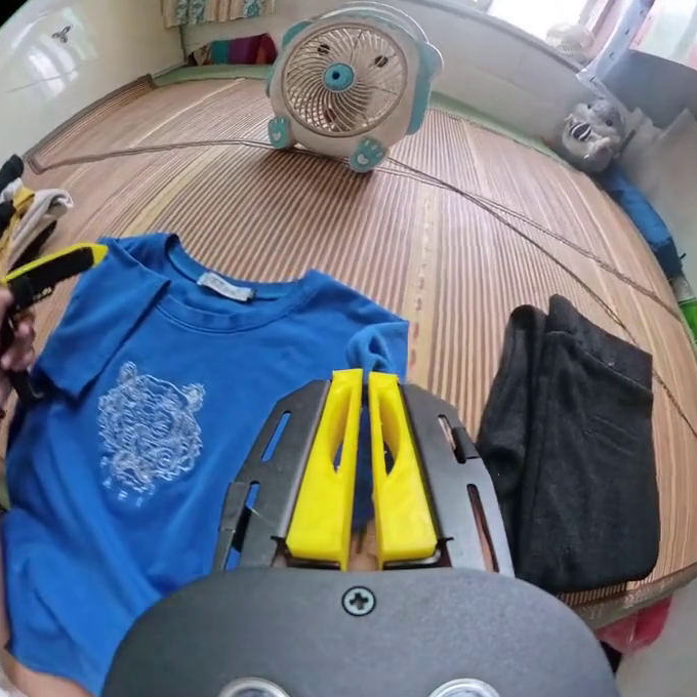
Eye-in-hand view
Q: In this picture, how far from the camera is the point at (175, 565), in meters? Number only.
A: 0.181
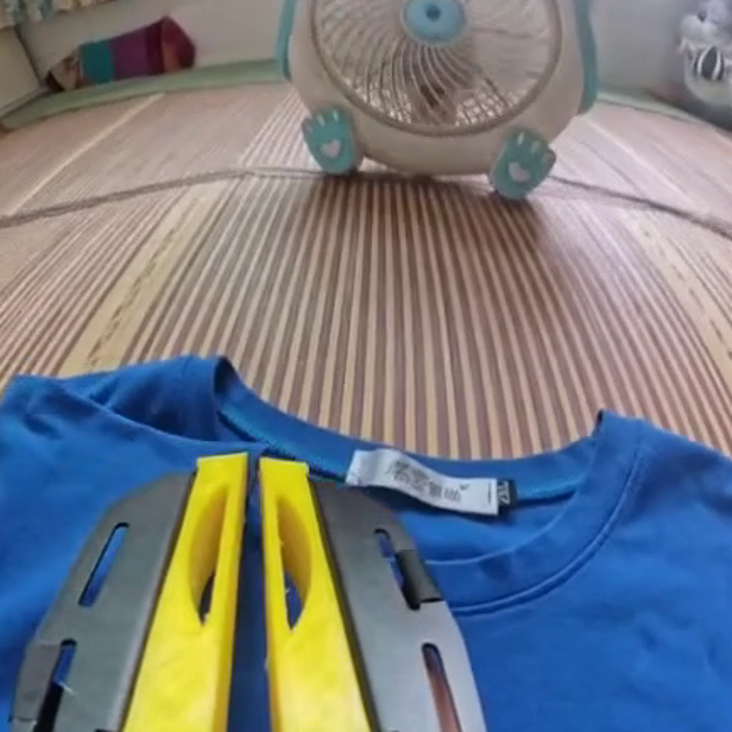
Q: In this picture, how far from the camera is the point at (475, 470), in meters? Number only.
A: 0.209
